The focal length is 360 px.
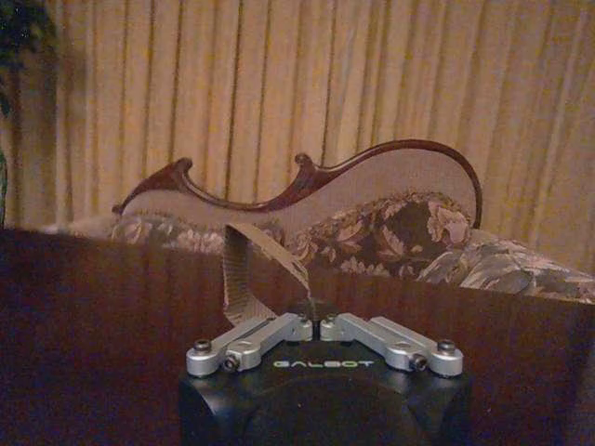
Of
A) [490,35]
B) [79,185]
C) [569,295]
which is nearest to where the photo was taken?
[569,295]

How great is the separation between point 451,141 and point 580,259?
1036 mm

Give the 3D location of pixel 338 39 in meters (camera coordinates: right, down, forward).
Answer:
(0.254, -1.048, 2.028)

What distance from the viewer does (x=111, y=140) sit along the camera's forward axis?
7.482 feet

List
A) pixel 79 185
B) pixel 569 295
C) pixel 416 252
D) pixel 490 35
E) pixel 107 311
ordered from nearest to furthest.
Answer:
pixel 107 311, pixel 569 295, pixel 416 252, pixel 490 35, pixel 79 185

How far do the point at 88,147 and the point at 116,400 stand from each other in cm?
245.5

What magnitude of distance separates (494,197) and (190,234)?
172.8 cm

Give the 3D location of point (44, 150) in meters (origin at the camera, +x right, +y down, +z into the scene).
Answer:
(-1.612, -0.485, 2.325)

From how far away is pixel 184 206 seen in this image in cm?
169.5

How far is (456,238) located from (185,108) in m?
1.70

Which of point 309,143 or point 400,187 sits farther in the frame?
point 309,143

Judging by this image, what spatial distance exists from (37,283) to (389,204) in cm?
120.6

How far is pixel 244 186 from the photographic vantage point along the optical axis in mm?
2250

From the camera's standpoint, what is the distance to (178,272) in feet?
1.41

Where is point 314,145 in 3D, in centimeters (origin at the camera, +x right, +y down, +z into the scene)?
(12.3, -47.0, 212.0)

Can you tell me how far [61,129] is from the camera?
2275 mm

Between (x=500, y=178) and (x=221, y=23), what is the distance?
184.2 cm

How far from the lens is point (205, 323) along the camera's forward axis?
1.038ft

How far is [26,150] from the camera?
2.34 metres

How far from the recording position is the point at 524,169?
206.1 centimetres

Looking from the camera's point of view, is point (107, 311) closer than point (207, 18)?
Yes

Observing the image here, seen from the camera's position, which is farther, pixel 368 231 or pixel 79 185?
pixel 79 185

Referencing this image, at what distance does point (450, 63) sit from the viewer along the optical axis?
6.587 ft
